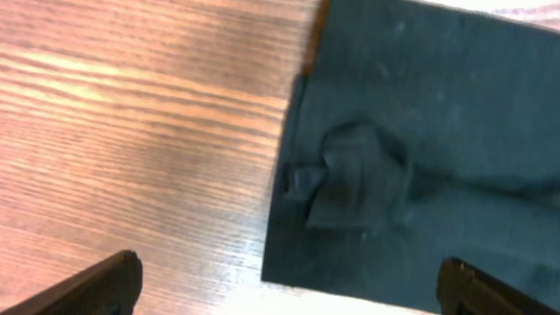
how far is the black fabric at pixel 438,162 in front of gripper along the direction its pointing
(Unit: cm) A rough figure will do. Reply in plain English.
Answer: Around 7 centimetres to go.
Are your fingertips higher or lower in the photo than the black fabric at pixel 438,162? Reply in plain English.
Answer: In the photo, the fingertips appear lower than the black fabric at pixel 438,162.
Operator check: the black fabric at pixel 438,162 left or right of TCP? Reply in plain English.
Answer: I'd say right.
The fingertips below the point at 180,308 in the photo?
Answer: No.
